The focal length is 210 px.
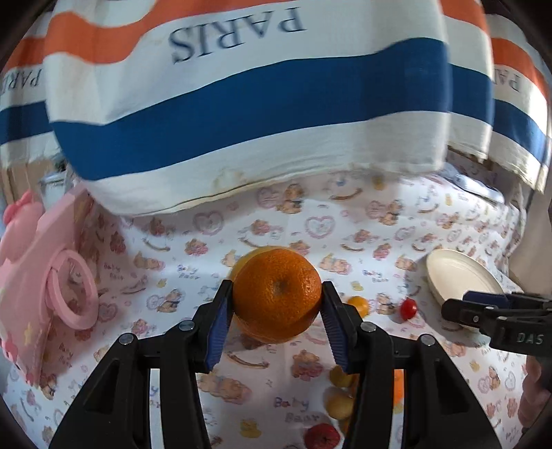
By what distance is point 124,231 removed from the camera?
0.243m

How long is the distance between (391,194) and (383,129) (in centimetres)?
11.4

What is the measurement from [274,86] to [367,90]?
0.079 m

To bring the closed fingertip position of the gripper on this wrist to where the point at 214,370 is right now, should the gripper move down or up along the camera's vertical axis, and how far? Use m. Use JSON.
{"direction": "down", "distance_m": 0.091}

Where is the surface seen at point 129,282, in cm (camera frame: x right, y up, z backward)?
(-20.9, -7.4, -24.5)

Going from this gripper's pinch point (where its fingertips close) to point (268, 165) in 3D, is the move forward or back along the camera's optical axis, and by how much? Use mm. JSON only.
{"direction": "forward", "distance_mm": 41}

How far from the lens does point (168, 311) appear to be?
8.10 inches

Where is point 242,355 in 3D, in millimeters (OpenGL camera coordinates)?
(-30, -117, -172)

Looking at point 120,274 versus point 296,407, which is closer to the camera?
point 296,407

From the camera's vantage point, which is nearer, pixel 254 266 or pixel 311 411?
pixel 254 266

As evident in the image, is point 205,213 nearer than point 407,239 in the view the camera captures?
Yes

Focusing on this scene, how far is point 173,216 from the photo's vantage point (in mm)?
232

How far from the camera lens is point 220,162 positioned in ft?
0.550

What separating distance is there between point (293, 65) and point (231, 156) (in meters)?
0.097

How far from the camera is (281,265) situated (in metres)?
0.100

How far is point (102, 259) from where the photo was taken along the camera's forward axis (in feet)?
0.816

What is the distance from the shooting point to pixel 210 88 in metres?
0.146

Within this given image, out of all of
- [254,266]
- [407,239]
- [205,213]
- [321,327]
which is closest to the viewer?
[254,266]

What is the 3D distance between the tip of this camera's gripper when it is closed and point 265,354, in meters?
0.094

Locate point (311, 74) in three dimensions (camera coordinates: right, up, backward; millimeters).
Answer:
(31, 130, -140)

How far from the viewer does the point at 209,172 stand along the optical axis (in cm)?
17.0

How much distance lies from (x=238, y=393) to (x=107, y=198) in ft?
0.681

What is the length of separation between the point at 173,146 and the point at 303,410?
25.0 cm

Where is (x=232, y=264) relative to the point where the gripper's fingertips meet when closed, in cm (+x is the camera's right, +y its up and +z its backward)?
(-5.7, -1.0, -14.6)

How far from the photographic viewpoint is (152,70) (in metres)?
0.123

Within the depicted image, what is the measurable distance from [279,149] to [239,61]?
8.9 cm

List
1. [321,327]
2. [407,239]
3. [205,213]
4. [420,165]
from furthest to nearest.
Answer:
1. [407,239]
2. [205,213]
3. [321,327]
4. [420,165]
